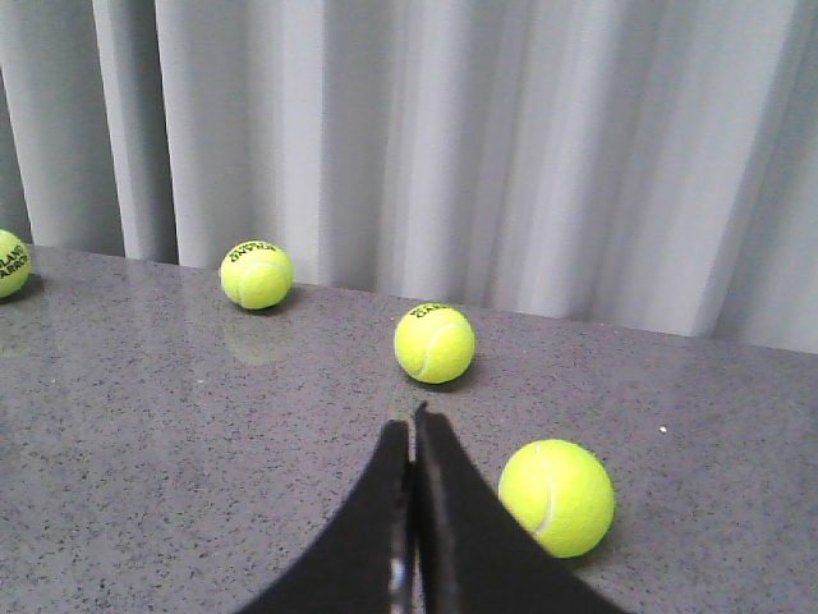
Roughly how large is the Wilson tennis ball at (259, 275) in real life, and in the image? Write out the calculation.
Actual size ≈ 6.8 cm
Endpoints: (220, 275), (293, 275)
Size in pixels = 293 − 220 = 73 px
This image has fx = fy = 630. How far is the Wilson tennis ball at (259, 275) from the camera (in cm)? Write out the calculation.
Distance = focal length × actual size ÷ size in pixels = 630 × 6.8 ÷ 73 = 58.7 cm
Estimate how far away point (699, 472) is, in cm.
45.9
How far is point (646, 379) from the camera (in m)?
0.567
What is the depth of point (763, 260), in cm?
65.2
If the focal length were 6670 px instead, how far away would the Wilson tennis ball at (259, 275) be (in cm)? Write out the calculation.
Distance = focal length × actual size ÷ size in pixels = 6670 × 6.8 ÷ 73 = 621.3 cm
